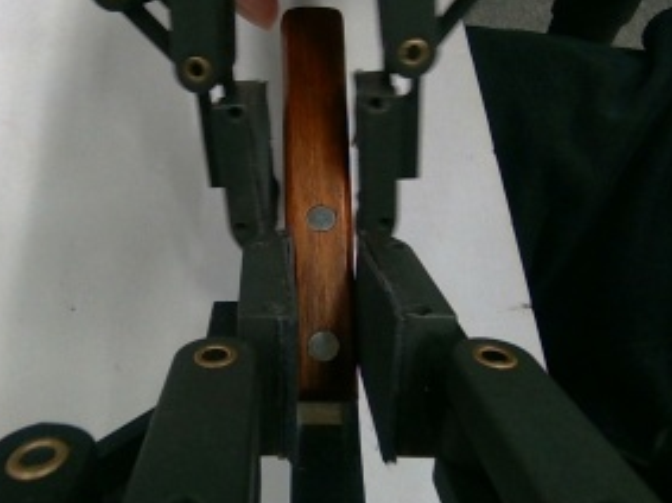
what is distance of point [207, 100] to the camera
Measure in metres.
0.113 metres
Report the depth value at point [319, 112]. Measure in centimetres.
10.4 centimetres
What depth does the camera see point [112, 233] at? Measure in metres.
0.151 metres
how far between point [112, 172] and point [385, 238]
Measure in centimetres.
10.3 centimetres
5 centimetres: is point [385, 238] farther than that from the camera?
yes
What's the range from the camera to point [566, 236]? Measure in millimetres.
252 millimetres
